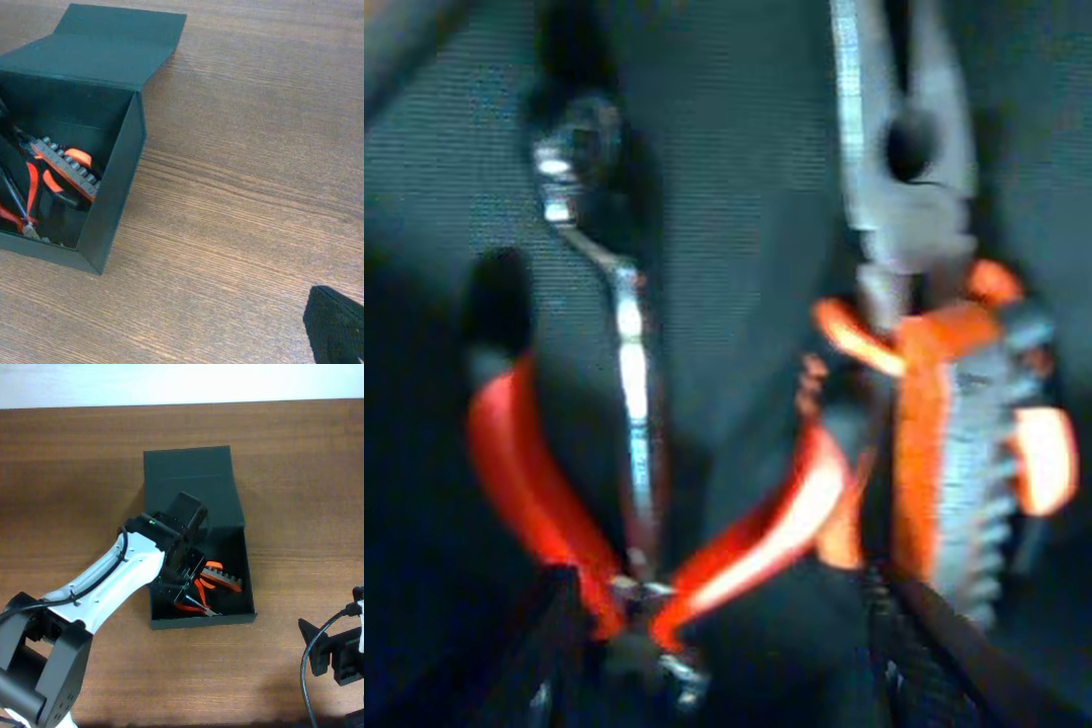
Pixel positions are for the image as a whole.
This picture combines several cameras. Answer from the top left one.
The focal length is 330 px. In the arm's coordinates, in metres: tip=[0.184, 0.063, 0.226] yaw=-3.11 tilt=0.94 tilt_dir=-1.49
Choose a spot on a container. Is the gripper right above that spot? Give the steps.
Container: pixel (114, 193)
Going straight down, the gripper lands at: (165, 344)
Offset right in the image ~ -0.047 m
Offset up in the image ~ 0.134 m
Image right, in the arm's axes = (cos(yaw), sin(yaw)) = (cos(-3.11), sin(-3.11)) = (-1.000, -0.032)
Image up, in the arm's axes = (-sin(yaw), cos(yaw)) = (0.032, -1.000)
Move = offset right * image right + offset up * image up = -0.047 * (-1.000, -0.032) + 0.134 * (0.032, -1.000) = (0.051, -0.132) m
New position = tip + move = (0.184, 0.063) + (0.051, -0.132) = (0.235, -0.069) m
Length of the move = sqrt(0.051**2 + (-0.132)**2) = 0.142 m
Lined up (within 0.02 m)? 0.142 >= 0.02, so no
